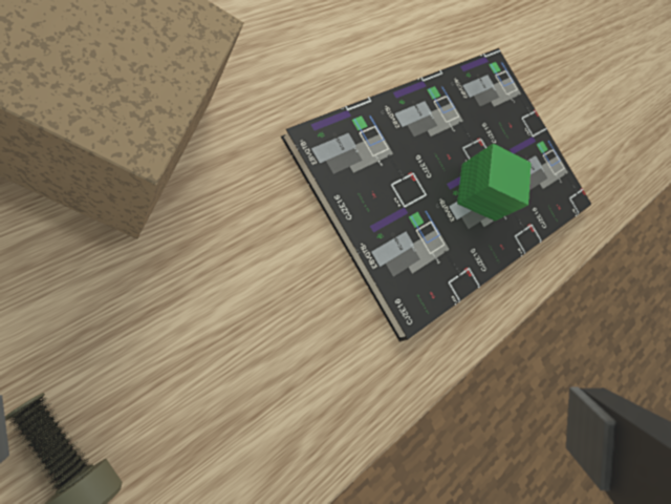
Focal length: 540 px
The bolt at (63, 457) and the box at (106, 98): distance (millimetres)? Approx. 166 mm.
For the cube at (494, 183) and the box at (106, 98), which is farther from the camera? The cube.
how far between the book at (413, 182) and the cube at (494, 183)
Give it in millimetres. Approx. 57 mm.
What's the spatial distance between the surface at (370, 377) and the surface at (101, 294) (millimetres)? Approx. 172 mm.
